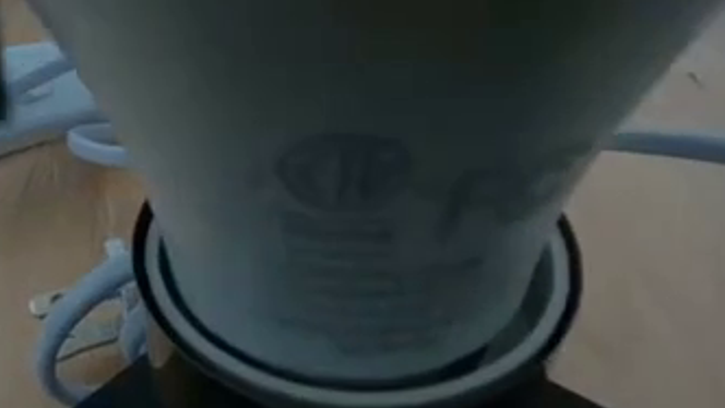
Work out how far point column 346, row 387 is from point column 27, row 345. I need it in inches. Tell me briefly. That's roughly 3.7 inches.
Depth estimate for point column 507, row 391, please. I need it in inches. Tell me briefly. Its depth is about 2.7 inches.
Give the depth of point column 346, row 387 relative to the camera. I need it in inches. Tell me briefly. Depth: 2.6 inches.
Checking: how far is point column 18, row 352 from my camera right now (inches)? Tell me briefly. The camera is 5.1 inches from point column 18, row 352.
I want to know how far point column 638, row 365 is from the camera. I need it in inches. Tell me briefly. It's roughly 5.4 inches from the lens.
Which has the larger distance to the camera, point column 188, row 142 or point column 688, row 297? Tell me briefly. Point column 688, row 297, it's more distant.
